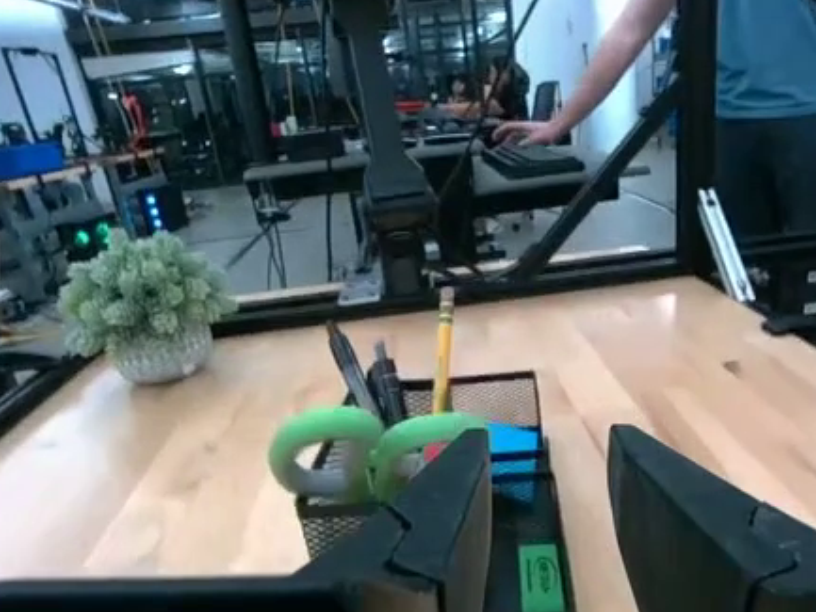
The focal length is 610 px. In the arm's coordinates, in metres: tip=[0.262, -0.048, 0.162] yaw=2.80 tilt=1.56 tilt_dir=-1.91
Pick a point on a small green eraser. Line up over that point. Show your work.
Small green eraser: pixel (536, 577)
Going straight down, the gripper lands: below the image
Offset right in the image ≈ 0.000 m
Offset up in the image ≈ 0.149 m
Image right, in the arm's axes = (cos(yaw), sin(yaw)) = (cos(2.80), sin(2.80)) = (-0.942, 0.335)
Image up, in the arm's axes = (-sin(yaw), cos(yaw)) = (-0.335, -0.942)
Move = offset right × image right + offset up × image up = 0.000 × (-0.942, 0.335) + 0.149 × (-0.335, -0.942) = (-0.050, -0.140) m
Target = tip + move = (0.262, -0.048) + (-0.050, -0.140) = (0.212, -0.188) m
Length of the move = √((-0.050)² + (-0.140)²) = 0.149 m
Lined up to begin with (within 0.02 m)? 0.149 ≥ 0.02, so no
